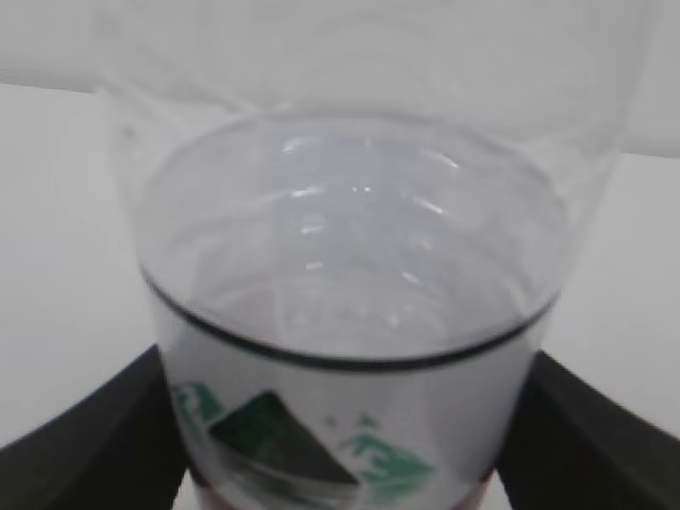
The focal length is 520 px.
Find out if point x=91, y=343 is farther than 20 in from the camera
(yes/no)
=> No.
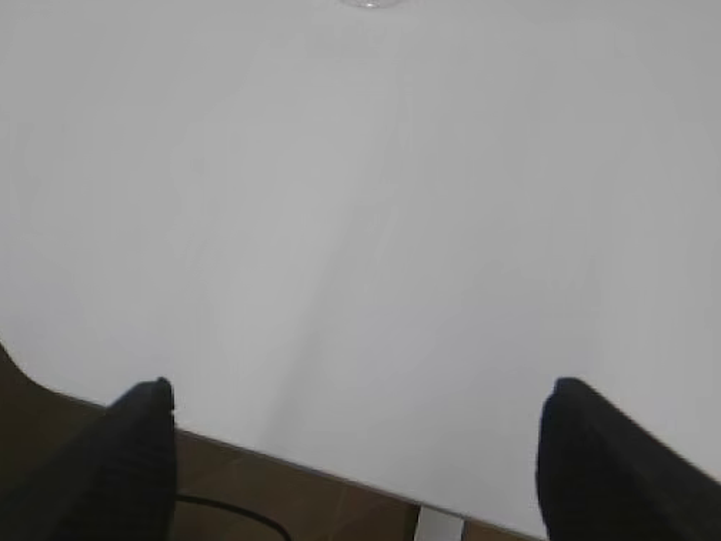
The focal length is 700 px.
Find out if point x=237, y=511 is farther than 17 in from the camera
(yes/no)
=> Yes.
